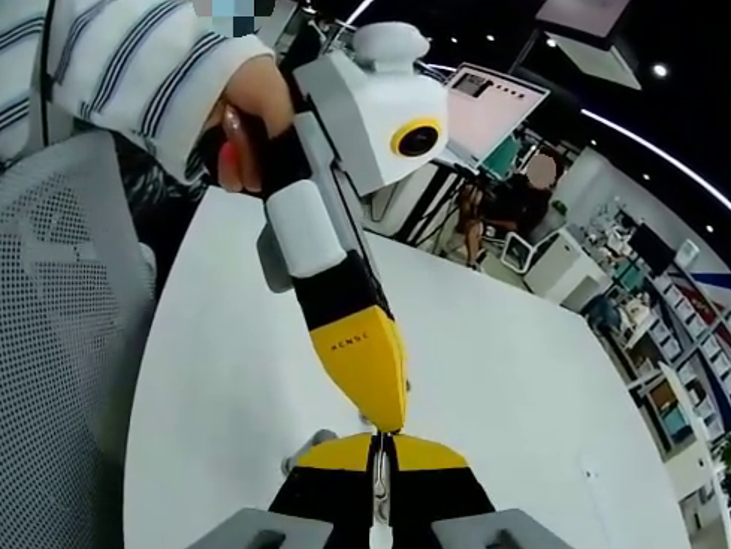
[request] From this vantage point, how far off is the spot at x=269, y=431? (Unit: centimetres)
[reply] around 21.7cm
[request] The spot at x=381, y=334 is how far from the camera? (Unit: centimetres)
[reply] around 10.3cm
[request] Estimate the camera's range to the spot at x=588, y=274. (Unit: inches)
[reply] around 118.7in
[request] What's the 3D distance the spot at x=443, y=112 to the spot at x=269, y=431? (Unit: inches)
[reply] around 9.6in
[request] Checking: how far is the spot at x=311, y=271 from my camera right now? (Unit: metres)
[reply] around 0.106m
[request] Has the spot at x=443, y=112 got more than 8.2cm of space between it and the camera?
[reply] yes
